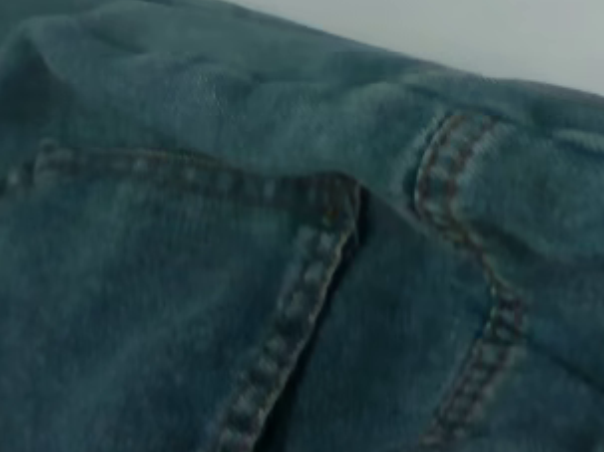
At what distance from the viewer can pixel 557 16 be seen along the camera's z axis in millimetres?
308

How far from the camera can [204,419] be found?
0.267 m

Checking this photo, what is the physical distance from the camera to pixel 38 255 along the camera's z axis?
301mm

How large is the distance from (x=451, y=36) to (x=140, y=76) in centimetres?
8.3

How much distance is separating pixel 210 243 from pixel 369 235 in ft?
0.128

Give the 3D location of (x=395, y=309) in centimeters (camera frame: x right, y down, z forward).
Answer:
(2.1, 1.9, 27.0)

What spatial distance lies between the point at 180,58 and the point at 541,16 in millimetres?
95

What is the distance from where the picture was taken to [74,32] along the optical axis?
33.5 centimetres

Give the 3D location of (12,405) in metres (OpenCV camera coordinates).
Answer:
(-0.067, 0.041, 0.284)

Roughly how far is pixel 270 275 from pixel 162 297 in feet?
0.088

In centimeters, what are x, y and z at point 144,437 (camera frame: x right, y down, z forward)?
(-3.4, 4.6, 26.8)

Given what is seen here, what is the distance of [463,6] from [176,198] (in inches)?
3.64

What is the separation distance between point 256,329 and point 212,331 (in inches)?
0.42

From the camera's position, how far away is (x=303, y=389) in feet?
0.877

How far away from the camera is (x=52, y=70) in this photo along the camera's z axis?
32.8 centimetres

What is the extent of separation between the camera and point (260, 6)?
34.0cm

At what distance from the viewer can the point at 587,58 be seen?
0.981 ft

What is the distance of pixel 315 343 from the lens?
272 mm
